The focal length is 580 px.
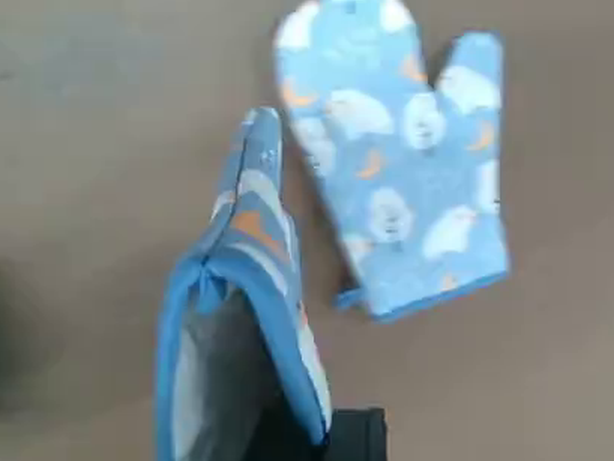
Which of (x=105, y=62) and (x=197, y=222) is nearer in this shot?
(x=105, y=62)

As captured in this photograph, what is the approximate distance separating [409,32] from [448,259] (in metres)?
0.186

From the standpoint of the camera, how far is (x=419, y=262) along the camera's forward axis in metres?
0.485

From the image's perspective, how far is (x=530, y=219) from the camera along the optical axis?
503mm

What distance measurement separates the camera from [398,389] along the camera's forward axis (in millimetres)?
536

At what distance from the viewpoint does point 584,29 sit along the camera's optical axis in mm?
460

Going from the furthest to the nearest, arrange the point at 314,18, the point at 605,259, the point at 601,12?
the point at 605,259, the point at 601,12, the point at 314,18

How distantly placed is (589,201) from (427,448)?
0.284 m

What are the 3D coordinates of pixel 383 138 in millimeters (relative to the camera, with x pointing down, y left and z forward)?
(-70, -60, 449)

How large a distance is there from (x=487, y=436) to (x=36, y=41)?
51.9 cm

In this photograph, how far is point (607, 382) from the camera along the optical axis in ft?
1.856

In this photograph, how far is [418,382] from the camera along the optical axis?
0.537 m

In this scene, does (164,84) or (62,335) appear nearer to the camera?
(164,84)

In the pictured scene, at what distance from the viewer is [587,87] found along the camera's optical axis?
0.474 meters

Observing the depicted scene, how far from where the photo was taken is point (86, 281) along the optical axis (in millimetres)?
472

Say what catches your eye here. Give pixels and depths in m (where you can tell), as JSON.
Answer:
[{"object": "held mitt", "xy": [237, 344]}, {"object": "flat mitt", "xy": [392, 147], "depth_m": 0.453}]

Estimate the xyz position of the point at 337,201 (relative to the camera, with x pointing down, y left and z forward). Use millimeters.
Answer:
(-22, -24, 459)

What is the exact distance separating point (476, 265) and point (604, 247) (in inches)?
5.30
